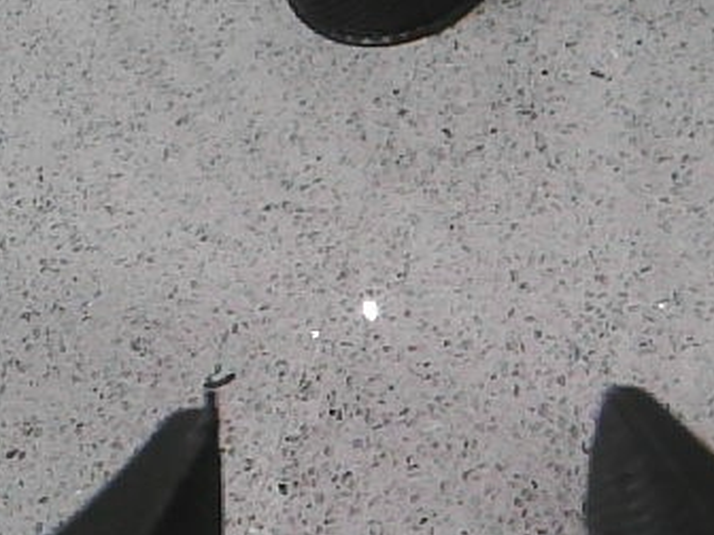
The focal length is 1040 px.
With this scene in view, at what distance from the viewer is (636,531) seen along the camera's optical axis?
9.8 cm

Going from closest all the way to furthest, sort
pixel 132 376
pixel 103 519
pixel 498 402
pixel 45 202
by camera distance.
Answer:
1. pixel 103 519
2. pixel 498 402
3. pixel 132 376
4. pixel 45 202

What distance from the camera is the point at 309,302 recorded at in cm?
31.4

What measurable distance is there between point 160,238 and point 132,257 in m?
0.01

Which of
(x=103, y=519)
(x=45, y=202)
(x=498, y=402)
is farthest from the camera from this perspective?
(x=45, y=202)

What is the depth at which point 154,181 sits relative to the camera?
0.35 meters

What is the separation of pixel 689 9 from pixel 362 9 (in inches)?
4.11

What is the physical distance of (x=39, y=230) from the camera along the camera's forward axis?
0.35m

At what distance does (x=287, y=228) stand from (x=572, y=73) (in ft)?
0.34

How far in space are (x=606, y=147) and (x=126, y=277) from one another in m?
0.16

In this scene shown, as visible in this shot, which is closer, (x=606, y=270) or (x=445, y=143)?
(x=606, y=270)

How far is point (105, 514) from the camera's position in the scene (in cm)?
9.2

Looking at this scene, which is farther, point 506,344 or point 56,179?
point 56,179

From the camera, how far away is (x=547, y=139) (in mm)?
314

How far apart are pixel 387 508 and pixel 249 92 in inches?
5.93

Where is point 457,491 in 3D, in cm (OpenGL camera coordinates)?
(2.7, -5.9, -27.9)

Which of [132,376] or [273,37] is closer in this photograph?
[132,376]

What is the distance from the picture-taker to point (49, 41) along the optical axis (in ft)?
1.28

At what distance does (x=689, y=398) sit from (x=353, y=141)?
0.432 ft

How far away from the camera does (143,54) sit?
376 mm

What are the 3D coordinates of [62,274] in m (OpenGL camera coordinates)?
(-0.095, -0.002, -0.344)

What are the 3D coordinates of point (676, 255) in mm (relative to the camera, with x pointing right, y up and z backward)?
(89, 3, -287)

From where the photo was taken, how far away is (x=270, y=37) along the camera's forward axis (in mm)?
362
